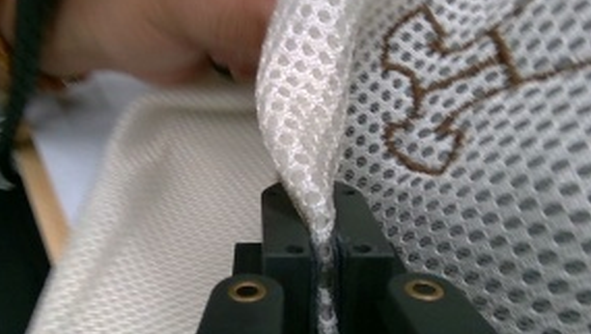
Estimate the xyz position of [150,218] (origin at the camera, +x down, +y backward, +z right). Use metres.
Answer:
(0.024, -0.203, -0.067)

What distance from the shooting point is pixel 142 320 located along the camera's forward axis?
0.583 ft

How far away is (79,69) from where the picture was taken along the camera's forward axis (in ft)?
0.697

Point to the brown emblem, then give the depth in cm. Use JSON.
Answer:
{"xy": [451, 94], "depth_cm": 14.4}

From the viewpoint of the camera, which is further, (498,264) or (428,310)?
(498,264)

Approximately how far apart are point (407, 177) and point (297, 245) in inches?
2.63

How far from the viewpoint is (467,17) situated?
0.139 metres

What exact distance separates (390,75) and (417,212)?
49 millimetres

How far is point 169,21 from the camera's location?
0.151 metres

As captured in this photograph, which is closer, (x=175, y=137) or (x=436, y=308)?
(x=436, y=308)

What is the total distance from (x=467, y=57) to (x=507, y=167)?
0.041 meters

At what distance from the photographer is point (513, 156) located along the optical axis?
0.364 feet

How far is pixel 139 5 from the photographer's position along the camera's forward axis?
15.6 cm

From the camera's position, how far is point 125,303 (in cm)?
18.2

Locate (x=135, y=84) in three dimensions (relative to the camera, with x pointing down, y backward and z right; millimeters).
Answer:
(-49, -266, -95)

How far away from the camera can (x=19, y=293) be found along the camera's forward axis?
0.260 m

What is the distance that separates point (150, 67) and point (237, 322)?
0.500 ft
